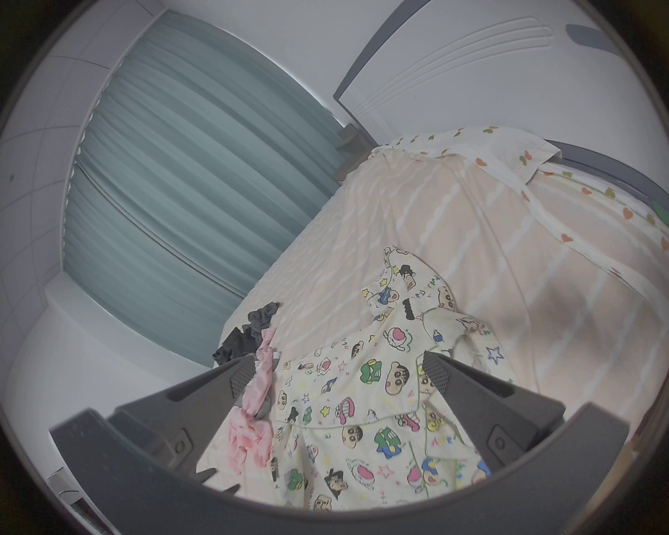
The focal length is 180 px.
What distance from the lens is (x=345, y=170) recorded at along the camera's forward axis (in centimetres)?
123.1

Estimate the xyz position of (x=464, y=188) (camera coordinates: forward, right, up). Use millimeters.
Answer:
(266, 237, 143)

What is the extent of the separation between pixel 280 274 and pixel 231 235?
2.373 feet

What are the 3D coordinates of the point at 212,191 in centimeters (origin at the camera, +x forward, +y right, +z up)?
(117.3, -94.8, 59.2)

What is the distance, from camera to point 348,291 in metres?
0.49

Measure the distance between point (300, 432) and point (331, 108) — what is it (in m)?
1.66

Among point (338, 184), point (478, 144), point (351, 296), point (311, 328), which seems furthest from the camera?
point (338, 184)

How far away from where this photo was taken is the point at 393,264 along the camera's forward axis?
367 mm

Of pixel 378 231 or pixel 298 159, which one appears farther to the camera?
pixel 298 159

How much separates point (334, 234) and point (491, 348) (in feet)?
2.20

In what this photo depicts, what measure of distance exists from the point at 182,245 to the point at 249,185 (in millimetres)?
812

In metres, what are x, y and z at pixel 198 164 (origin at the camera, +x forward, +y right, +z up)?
(1.046, -1.033, 0.778)

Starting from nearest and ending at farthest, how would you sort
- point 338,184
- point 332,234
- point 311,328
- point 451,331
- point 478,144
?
point 451,331, point 478,144, point 311,328, point 332,234, point 338,184

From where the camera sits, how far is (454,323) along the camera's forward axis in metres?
0.20

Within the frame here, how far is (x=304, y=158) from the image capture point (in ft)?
4.21

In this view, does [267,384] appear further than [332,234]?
No

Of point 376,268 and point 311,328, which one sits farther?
point 311,328

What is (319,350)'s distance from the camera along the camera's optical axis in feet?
1.41

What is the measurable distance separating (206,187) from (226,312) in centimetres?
125.3

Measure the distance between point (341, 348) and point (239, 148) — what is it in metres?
1.46

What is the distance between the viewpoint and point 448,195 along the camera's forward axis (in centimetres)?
28.8

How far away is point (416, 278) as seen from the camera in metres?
0.30

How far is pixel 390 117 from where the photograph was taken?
65.3cm
